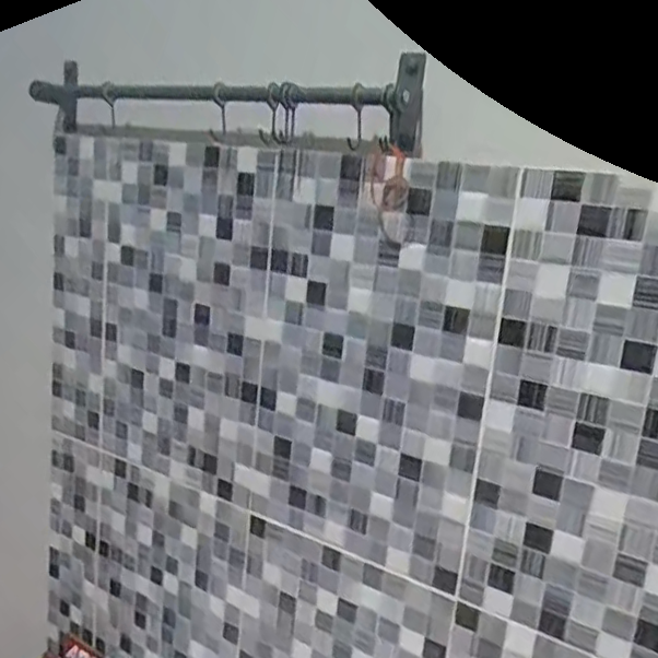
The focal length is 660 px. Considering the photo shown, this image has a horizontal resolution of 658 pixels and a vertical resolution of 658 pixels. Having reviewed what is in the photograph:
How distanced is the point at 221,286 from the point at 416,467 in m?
0.274

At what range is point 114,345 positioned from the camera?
0.803 meters

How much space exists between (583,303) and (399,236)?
0.166m

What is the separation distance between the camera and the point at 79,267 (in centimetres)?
81.0

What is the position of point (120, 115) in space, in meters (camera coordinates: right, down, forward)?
(-0.230, -0.236, 0.734)

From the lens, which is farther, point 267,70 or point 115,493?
point 115,493

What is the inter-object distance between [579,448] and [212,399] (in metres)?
0.386

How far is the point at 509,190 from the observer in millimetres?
537

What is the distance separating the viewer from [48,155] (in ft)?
2.634

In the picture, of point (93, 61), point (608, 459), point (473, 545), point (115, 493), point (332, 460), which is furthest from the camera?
point (115, 493)

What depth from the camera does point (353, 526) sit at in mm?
668

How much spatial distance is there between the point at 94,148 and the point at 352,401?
1.364 feet

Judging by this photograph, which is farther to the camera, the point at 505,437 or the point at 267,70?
the point at 267,70

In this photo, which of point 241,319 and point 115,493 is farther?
point 115,493

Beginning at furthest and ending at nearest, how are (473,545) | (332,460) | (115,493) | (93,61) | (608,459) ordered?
(115,493), (93,61), (332,460), (473,545), (608,459)

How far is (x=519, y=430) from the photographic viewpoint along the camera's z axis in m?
0.563

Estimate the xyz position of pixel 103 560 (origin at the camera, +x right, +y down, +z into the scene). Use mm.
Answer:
(-301, 309, 886)

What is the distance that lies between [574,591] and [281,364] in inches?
13.33

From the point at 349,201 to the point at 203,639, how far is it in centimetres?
56.3

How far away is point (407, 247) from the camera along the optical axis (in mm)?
590

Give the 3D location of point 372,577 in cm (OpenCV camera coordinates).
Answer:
(4.3, 24.9, 66.5)

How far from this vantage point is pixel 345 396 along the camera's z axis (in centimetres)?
64.7

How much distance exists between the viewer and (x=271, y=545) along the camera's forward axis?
731 millimetres
